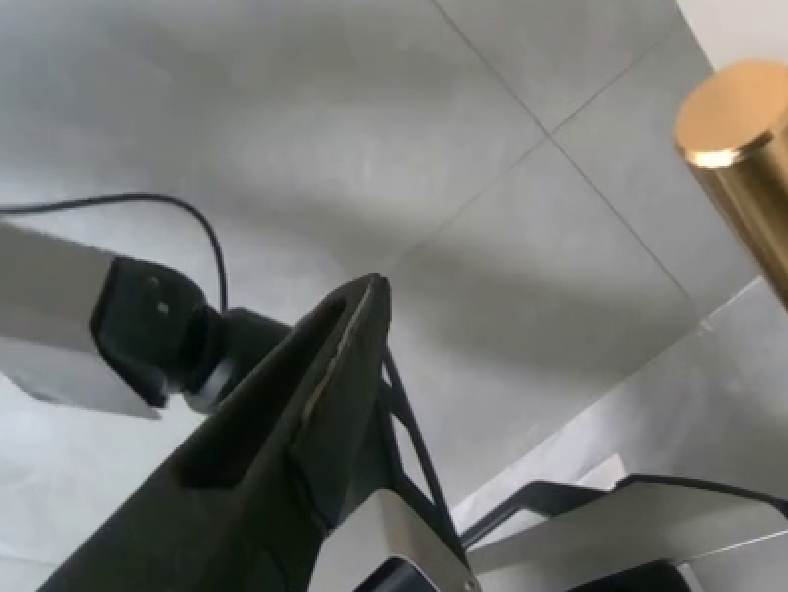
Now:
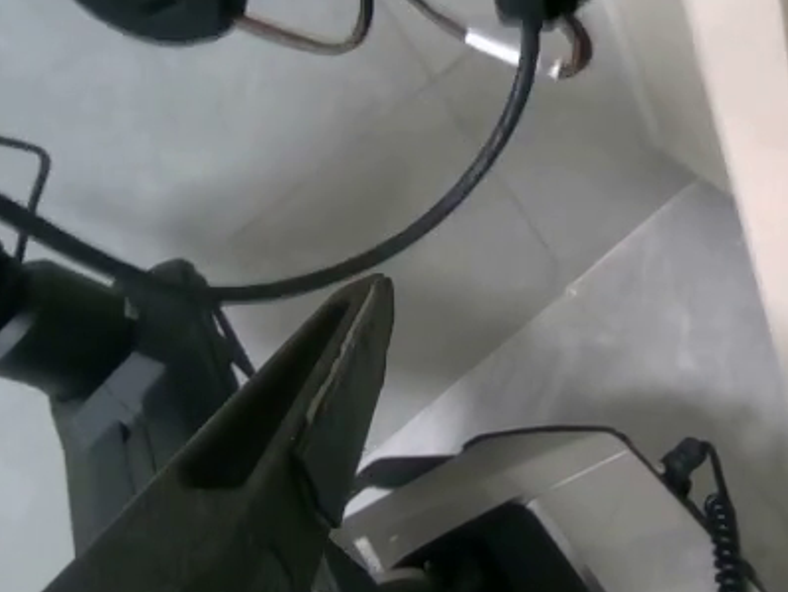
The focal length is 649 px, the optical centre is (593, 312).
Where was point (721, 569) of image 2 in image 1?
out of view
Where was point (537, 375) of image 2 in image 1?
[706, 410]
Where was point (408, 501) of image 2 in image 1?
[563, 535]
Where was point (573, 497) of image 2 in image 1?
[726, 568]
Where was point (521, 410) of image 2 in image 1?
[686, 446]
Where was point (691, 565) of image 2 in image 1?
out of view
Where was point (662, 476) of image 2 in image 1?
out of view
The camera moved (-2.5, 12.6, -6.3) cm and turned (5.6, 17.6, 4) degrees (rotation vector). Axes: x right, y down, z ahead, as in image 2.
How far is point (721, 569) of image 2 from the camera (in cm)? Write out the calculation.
Same point in image 1: out of view, so can't triangulate
Depth by eye: about 64.6 cm
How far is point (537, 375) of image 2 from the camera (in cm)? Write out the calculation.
Same point in image 1: (706, 410)
Lens distortion: small
With the camera's turn undone = (706, 410) rotated by (-5.6, -17.6, -4) degrees = (514, 474)
Parallax in y = 474 - 375 = 99 px
Pixels from centre = 474 - 312 = 162 px
Depth = (focal length * move down - pixels from centre * move ahead) / parallax = (649 * 12.6 - 162 * (-6.3)) / 99 = (8177.4 - (-1020.6)) / 99 = 9198 / 99 = 92.9 cm
